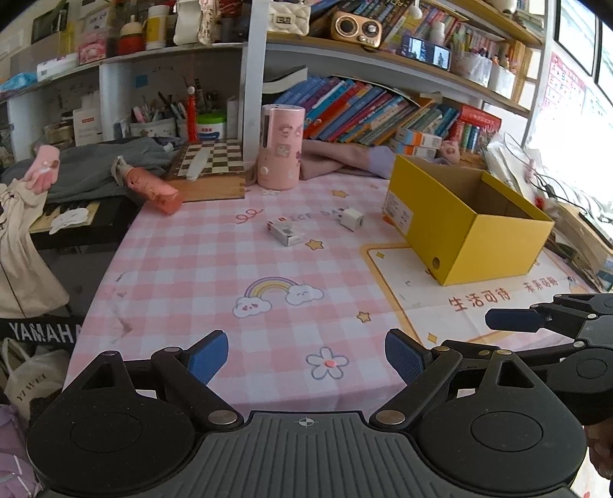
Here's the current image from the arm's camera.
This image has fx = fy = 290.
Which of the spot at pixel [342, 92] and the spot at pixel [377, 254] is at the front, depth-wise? The spot at pixel [377, 254].
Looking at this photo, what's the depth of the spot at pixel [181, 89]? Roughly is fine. 708 mm.
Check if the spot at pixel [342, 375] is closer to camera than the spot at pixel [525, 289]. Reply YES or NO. YES.
